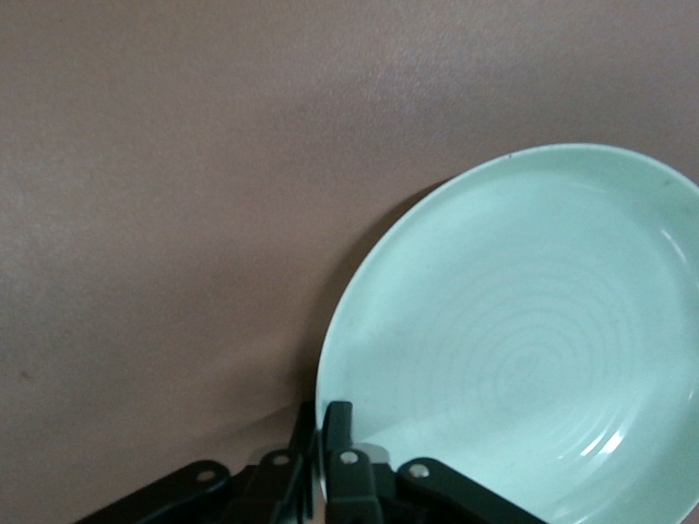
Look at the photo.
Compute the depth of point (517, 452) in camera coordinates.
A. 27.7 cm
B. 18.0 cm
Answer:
B
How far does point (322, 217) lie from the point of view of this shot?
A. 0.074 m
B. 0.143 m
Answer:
B
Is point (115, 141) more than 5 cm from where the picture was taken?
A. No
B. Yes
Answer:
B
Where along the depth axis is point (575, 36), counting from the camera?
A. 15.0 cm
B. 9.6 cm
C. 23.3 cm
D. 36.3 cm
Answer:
A
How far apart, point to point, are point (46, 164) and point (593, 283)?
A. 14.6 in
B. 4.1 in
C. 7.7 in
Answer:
C
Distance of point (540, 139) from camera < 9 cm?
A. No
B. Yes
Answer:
A
